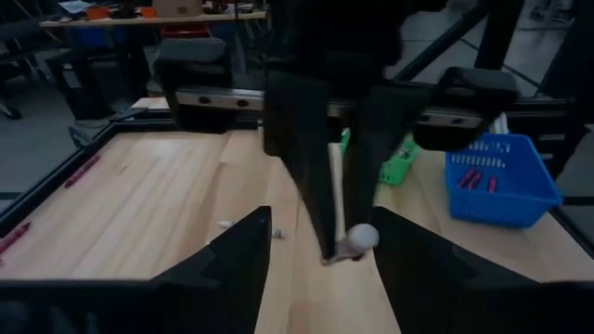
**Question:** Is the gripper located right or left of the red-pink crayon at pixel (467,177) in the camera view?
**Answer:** Left.

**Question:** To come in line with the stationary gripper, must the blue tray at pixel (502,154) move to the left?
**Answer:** Yes.

